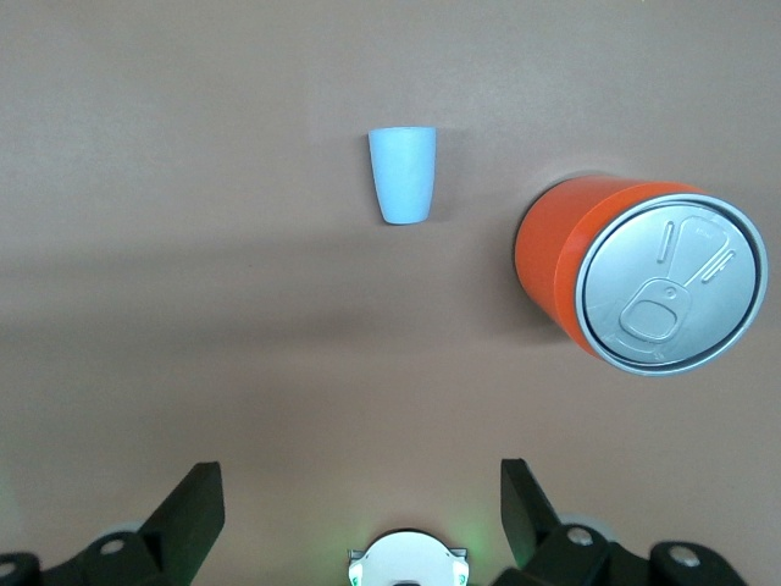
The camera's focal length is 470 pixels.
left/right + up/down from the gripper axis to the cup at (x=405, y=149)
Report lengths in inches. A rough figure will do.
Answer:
right: 1, up: 7
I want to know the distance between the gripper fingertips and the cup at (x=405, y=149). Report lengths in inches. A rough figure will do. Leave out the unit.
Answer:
16
